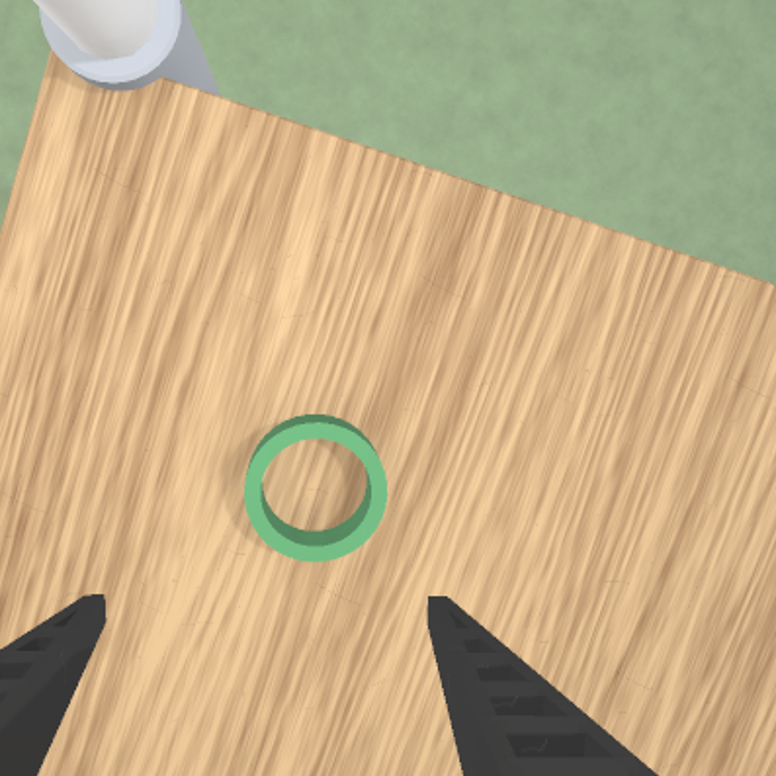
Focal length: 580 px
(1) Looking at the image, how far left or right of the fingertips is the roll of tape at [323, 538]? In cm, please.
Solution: 1.5 to the right
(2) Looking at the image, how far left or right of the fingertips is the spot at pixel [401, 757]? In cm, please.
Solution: 7.5 to the right
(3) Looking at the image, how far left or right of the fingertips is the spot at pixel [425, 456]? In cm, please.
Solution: 8.9 to the right
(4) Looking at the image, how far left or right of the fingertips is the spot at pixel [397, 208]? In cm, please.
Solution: 6.7 to the right
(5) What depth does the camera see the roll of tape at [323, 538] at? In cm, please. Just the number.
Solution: 41.2
